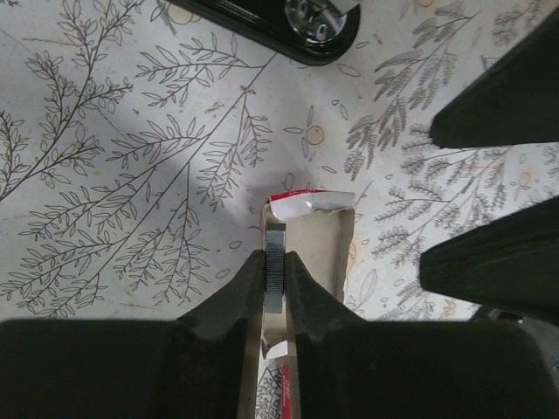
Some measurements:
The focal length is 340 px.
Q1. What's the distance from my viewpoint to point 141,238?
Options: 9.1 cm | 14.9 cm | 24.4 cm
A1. 14.9 cm

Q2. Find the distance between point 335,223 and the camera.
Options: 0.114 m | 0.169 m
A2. 0.169 m

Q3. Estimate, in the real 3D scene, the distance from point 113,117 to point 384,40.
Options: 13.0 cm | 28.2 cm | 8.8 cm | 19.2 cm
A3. 13.0 cm

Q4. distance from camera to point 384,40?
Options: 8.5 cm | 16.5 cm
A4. 16.5 cm

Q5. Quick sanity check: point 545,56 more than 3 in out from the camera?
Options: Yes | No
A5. Yes

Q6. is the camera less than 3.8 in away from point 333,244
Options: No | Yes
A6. No

